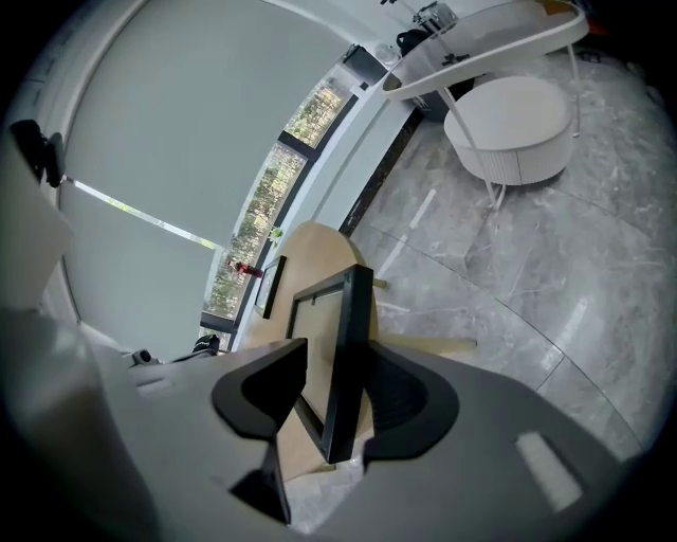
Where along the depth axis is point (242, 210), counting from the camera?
1001 millimetres
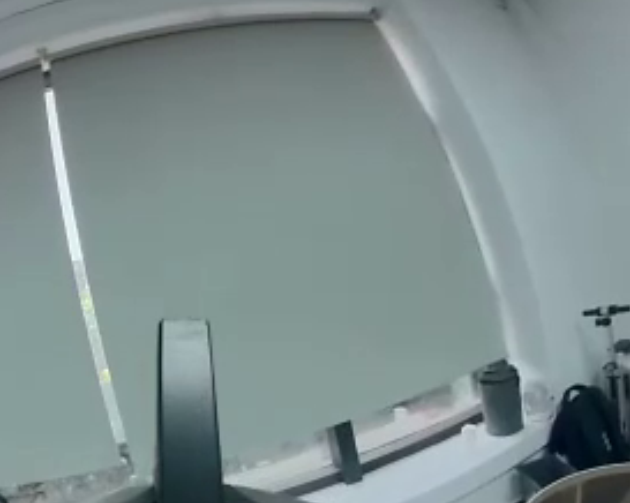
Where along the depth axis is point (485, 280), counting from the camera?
1702 millimetres
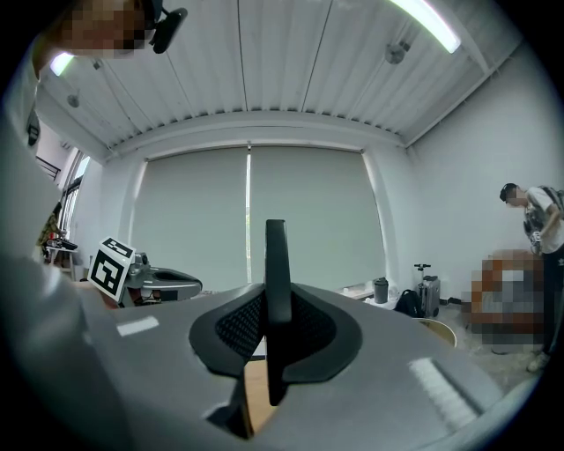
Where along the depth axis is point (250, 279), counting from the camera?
1322 millimetres
